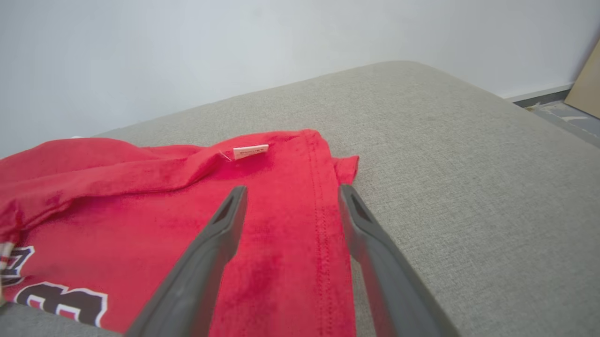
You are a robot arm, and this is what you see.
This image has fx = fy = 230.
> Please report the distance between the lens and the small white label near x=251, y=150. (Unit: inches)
Approx. 7.3 inches
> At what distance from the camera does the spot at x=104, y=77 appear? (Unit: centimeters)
Approx. 49.0 centimeters
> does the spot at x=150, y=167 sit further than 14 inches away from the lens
No
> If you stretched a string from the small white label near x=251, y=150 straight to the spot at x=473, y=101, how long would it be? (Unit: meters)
Approx. 0.267 meters
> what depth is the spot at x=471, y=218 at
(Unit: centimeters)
Approx. 15.0 centimeters
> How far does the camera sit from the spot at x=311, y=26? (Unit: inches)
Approx. 19.8 inches
